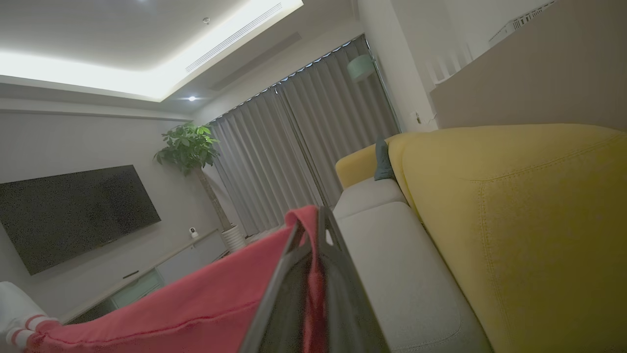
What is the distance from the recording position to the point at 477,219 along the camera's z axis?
0.412 meters

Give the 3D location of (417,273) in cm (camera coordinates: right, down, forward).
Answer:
(31.4, 23.4, 72.7)

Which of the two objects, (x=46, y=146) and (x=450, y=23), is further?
(x=46, y=146)

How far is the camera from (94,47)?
7.487 ft

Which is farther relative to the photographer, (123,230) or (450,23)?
(123,230)

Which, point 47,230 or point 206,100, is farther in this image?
point 206,100

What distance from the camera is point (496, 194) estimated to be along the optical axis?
38.5cm

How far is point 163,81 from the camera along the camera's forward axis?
325.1cm

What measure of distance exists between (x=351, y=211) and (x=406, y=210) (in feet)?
1.451

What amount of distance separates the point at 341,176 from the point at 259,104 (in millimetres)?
1960

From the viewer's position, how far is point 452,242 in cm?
58.7

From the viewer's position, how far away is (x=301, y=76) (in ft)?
11.848

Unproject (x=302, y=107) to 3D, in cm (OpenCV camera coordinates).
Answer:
(-16.9, -136.9, 369.5)

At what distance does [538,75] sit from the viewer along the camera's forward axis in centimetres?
53.2

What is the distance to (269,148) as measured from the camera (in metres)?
3.952

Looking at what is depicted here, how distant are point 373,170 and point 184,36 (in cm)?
262.7

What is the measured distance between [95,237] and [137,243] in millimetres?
439

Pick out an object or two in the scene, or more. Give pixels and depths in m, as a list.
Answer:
- television (74,216): 2.056 m
